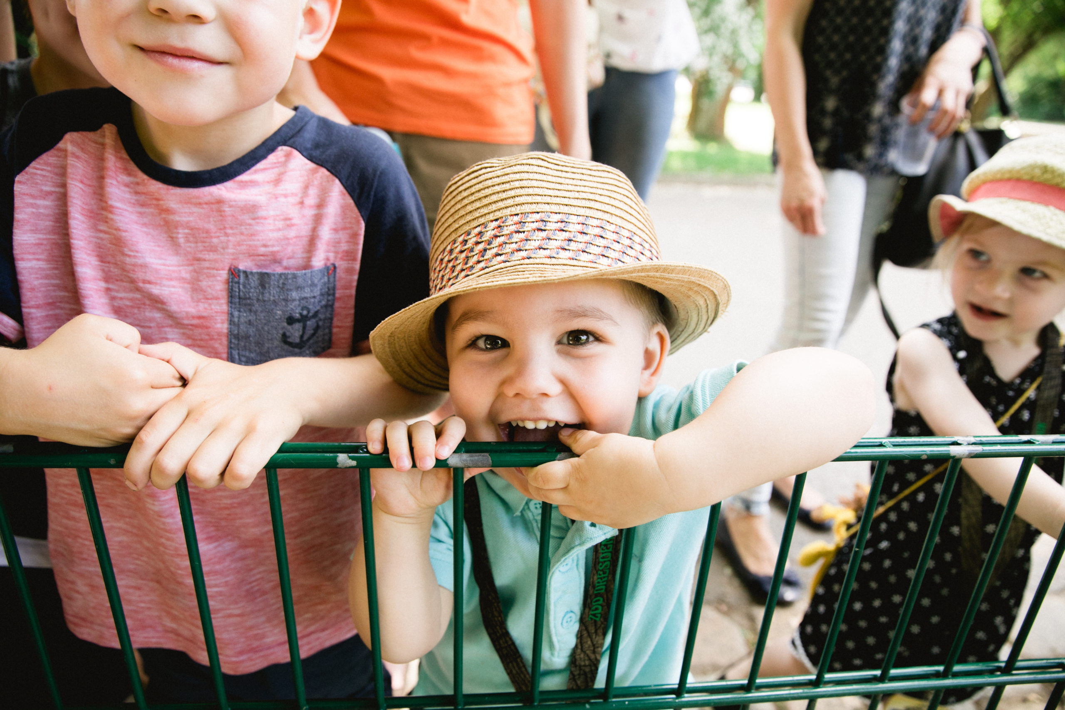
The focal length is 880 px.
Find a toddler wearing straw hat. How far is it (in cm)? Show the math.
Location: (596, 392)
Edges: (507, 690), (626, 179)
Span in the image = sqrt((626 - 507)**2 + (690 - 179)**2) = 525 px
Physical span ~ 46.6 cm
Depth = focal length * physical span / span in the image = 880 * 46.6 / 525 = 78.1 cm
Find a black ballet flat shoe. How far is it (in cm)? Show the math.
Location: (754, 579)
Edges: (716, 539), (793, 602)
Span in the image = sqrt((793 - 716)**2 + (602 - 539)**2) = 99 px
Physical span ~ 16.7 cm
Depth = focal length * physical span / span in the image = 880 * 16.7 / 99 = 148.4 cm
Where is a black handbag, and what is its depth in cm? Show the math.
Location: (938, 181)
Edges: (881, 309), (1000, 62)
Span in the image = sqrt((1000 - 881)**2 + (309 - 62)**2) = 274 px
Physical span ~ 44.3 cm
Depth = focal length * physical span / span in the image = 880 * 44.3 / 274 = 142.3 cm
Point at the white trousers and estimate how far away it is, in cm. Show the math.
Location: (826, 273)
Edges: (744, 509), (865, 177)
Span in the image = sqrt((865 - 744)**2 + (509 - 177)**2) = 353 px
Physical span ~ 58.6 cm
Depth = focal length * physical span / span in the image = 880 * 58.6 / 353 = 146.1 cm
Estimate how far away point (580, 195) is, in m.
0.78
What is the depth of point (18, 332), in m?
0.83
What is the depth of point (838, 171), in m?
1.42
